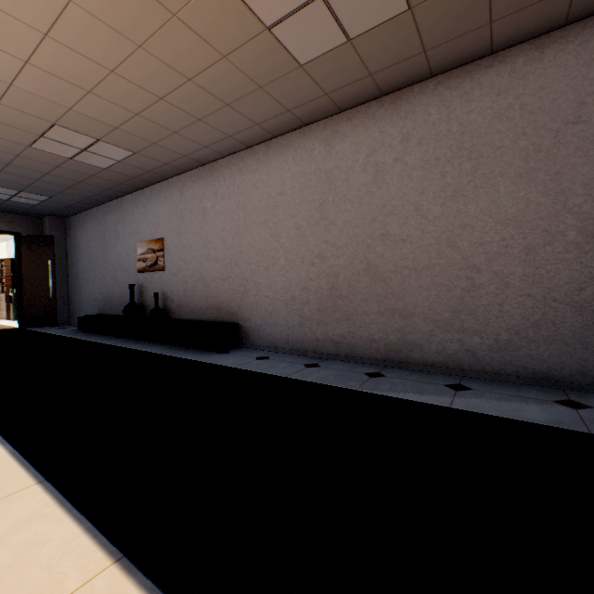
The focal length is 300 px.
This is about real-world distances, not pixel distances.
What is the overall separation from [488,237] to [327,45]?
225cm

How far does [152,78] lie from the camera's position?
9.64ft

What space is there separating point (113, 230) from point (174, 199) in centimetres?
236

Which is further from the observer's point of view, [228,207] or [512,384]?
[228,207]

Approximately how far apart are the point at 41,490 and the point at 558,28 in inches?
184

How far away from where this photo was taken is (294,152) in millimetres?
3975

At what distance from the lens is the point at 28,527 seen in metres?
1.14

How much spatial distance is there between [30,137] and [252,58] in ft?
11.3

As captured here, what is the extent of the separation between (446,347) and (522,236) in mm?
1219

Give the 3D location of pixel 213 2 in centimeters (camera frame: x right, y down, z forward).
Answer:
(-62, -216, 218)

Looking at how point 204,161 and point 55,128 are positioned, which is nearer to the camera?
point 55,128

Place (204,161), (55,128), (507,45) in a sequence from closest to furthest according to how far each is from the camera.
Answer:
(507,45) → (55,128) → (204,161)

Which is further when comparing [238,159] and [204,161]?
[204,161]

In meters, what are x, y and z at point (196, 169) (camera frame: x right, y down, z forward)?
(-1.74, -2.20, 5.12)

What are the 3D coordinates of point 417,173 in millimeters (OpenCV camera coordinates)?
(1263, -1302, 3121)

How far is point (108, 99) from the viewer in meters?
3.25

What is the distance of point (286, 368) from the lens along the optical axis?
333 centimetres

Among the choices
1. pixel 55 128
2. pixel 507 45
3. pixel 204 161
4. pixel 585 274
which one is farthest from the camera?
pixel 204 161

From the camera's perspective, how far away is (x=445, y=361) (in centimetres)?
303

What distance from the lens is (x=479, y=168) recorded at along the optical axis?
2811mm

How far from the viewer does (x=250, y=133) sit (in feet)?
13.1

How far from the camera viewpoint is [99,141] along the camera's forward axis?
4.14 meters

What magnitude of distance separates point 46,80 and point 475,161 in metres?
4.26
